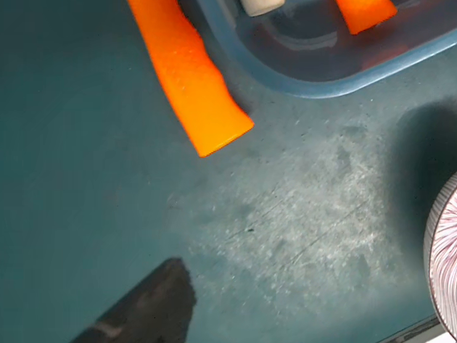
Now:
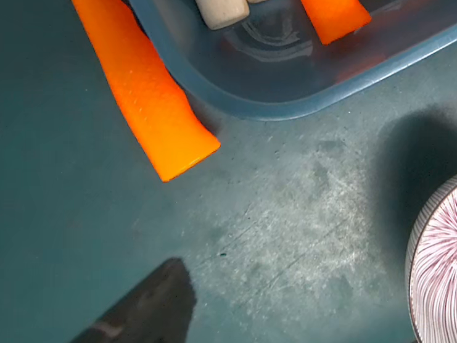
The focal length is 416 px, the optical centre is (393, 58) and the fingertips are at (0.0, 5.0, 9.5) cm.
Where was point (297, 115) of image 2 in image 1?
[329, 95]
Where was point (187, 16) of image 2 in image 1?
[229, 2]
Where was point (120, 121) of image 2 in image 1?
[162, 99]
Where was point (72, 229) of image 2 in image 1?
[112, 200]
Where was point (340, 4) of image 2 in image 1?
out of view
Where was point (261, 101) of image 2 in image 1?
[298, 79]
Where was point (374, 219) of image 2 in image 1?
[391, 203]
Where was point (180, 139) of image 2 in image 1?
[217, 117]
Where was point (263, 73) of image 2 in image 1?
[296, 57]
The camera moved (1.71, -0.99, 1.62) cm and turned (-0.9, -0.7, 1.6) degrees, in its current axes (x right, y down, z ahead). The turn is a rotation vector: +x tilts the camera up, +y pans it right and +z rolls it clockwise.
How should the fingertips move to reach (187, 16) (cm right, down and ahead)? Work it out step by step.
In image 1: (229, 2)
Lens distortion: small
With the camera's turn undone = (229, 2) rotated by (0.9, 0.7, -1.6) degrees = (233, 0)
Disparity in x = 233 - 187 = 46 px
Pixels from centre = 233 - 393 = -160 px
Depth = (focal length × move right - pixels from centre × move ahead) / disparity = (416 × 1.71 - (-160) × 1.62) / 46 = (711.36 - (-259.2)) / 46 = 970.56 / 46 = 21.1 cm
Right of the camera = (x - centre x) × depth / focal length = (187 - 393) × 21.1 / 416 = -10.4 cm
Down from the camera = (y - centre y) × depth / focal length = (16 - 58) × 21.1 / 416 = -2.1 cm
From the fingertips = (right, down, depth) - fingertips = (-10.4, -2.1, 21.1) - (0.0, 5.0, 9.5) = (-10.4, -7.1, 11.6) cm
Is that point where the fingertips would close? no
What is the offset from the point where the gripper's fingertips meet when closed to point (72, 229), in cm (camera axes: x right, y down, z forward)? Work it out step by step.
In image 1: (112, 200)
Lens distortion: small
With the camera's turn undone = (112, 200) rotated by (0.9, 0.7, -1.6) degrees = (125, 199)
Disparity in x = 125 - 72 = 53 px
Pixels from centre = 125 - 393 = -268 px
Depth = (focal length × move right - pixels from centre × move ahead) / disparity = (416 × 1.71 - (-268) × 1.62) / 53 = (711.36 - (-434.16)) / 53 = 1145.52 / 53 = 21.6 cm
Right of the camera ≈ -16.8 cm
Down from the camera ≈ 8.4 cm
From the fingertips = (right, down, depth) - fingertips = (-16.8, 8.4, 21.6) - (0.0, 5.0, 9.5) = (-16.8, 3.4, 12.1) cm
Is that point where the fingertips would close? no
